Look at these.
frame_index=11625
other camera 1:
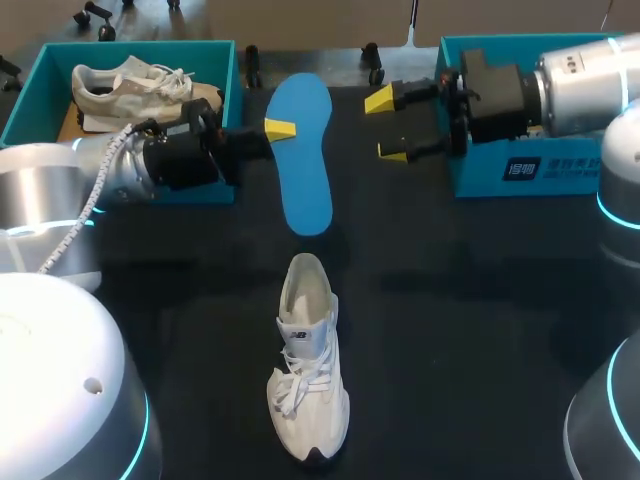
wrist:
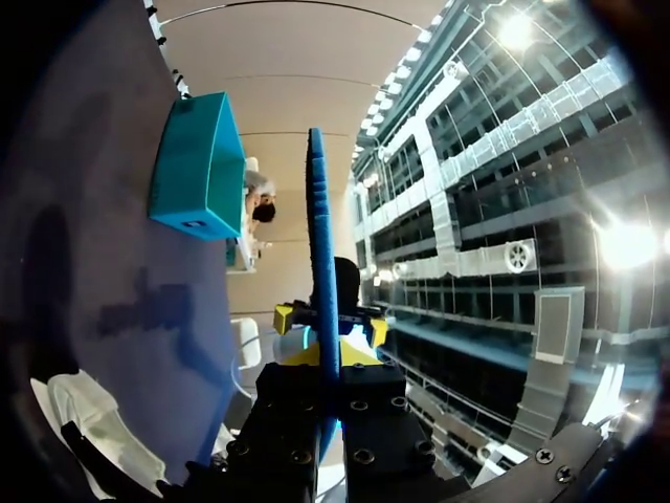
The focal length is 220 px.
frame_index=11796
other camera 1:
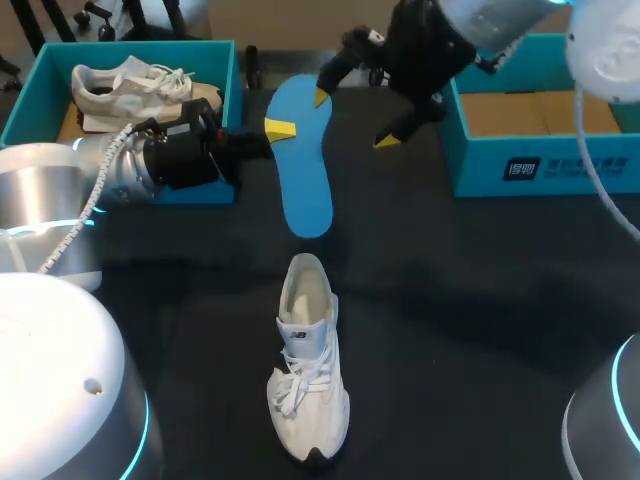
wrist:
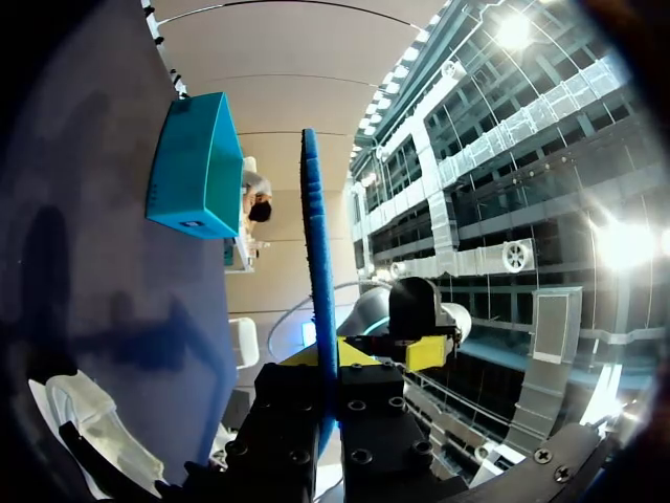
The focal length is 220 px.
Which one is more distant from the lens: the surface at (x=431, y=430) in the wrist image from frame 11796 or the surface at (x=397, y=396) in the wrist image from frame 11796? surface at (x=431, y=430) in the wrist image from frame 11796
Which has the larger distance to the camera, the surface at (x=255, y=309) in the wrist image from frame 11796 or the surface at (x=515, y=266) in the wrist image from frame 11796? surface at (x=515, y=266) in the wrist image from frame 11796
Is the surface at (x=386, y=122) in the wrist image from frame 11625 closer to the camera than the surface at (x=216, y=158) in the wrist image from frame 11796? Nope
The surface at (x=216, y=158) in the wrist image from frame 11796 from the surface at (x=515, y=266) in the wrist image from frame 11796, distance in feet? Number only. 14.8
